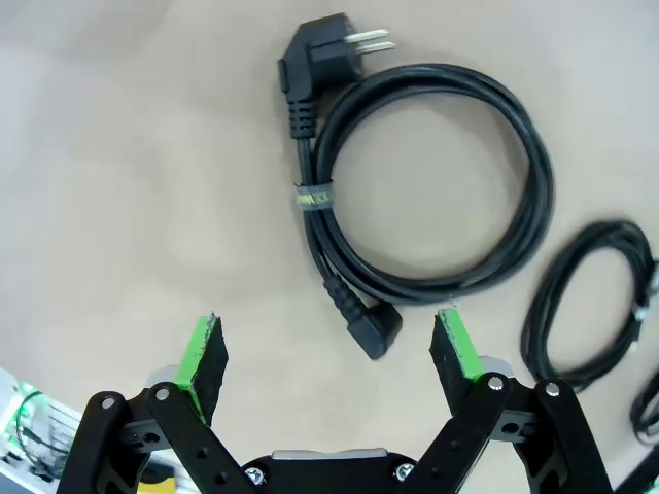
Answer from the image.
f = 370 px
Verify: pixel (81, 243) has smaller depth from the camera than pixel (252, 401). Reply YES or NO. -> YES
Where along the depth axis is pixel (484, 314), counting from the camera? -> roughly 9.6 inches
Less than 6 inches between the lens and pixel (97, 456)? Reply YES or NO. -> YES
Give the depth of pixel (35, 281) relative to the camera. -> roughly 8.1 inches
distance from camera to pixel (420, 312)? -> roughly 9.3 inches
